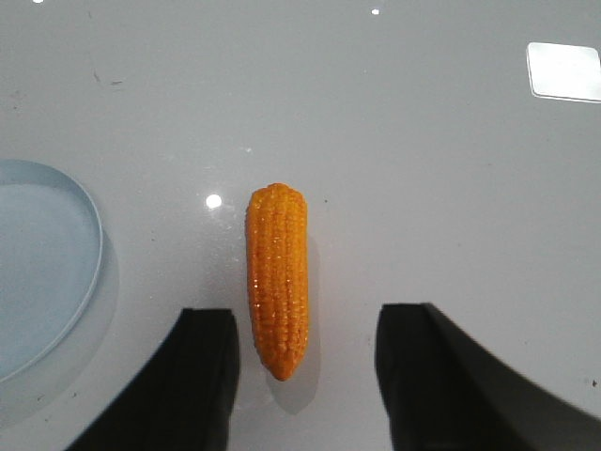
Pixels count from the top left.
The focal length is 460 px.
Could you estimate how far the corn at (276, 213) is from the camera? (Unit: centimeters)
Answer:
32.6
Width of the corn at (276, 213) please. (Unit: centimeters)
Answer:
4.0
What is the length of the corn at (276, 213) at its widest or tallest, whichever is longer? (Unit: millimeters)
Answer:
136
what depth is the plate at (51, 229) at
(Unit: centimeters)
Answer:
36.8
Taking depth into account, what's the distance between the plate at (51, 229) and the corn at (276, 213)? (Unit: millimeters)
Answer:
185
